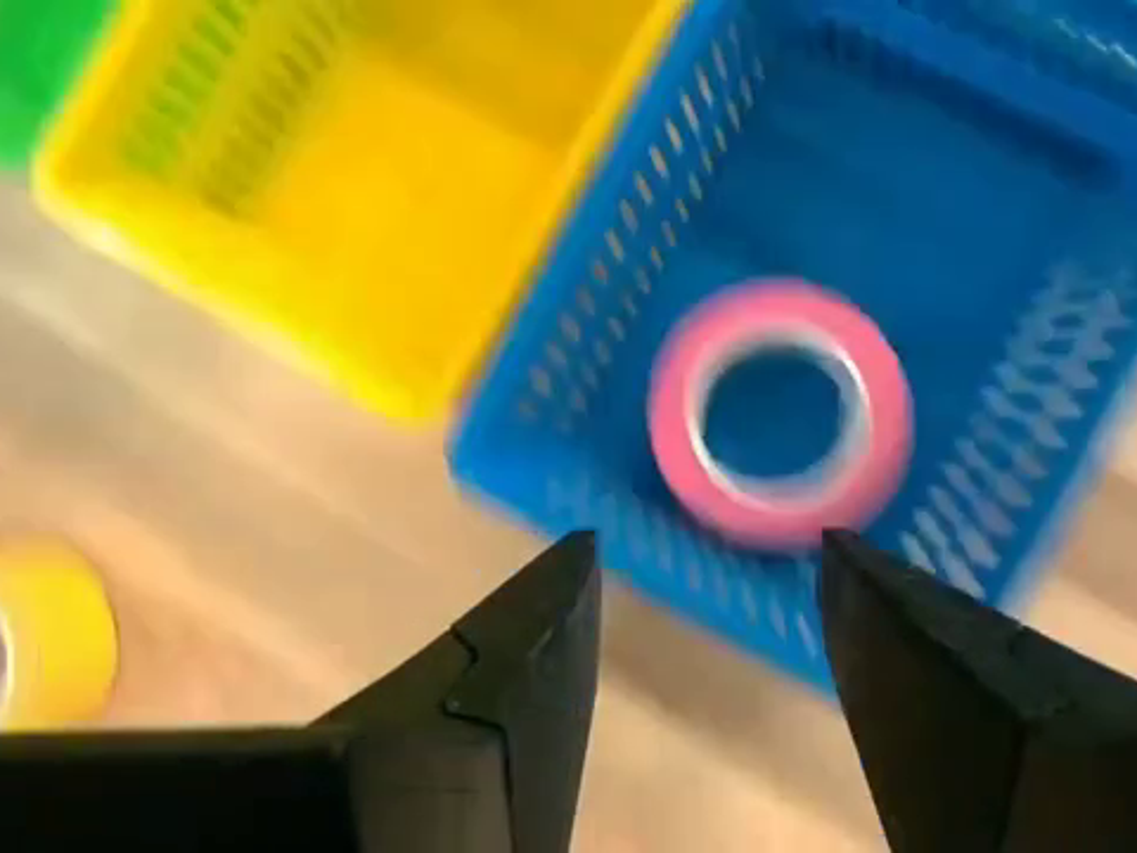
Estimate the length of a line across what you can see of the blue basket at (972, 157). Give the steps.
True size ≈ 11.1 cm
Opposite edges: (623, 128), (1116, 407)
Size in pixels = √((1116 − 623)² + (407 − 128)²) = 566 px
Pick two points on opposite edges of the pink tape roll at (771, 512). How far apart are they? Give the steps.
True size ≈ 6.0 cm
Opposite edges: (657, 461), (898, 367)
Size in pixels = √((898 − 657)² + (461 − 367)²) = 259 px
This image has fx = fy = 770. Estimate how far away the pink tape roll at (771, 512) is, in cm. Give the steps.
Depth = focal length × true size ÷ size in pixels = 770 × 6.0 ÷ 259 = 17.8 cm
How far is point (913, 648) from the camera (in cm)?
7.6
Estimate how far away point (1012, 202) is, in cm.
20.2
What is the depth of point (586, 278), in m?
0.17
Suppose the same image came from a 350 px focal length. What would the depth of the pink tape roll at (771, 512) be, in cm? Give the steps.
Depth = focal length × true size ÷ size in pixels = 350 × 6.0 ÷ 259 = 8.1 cm
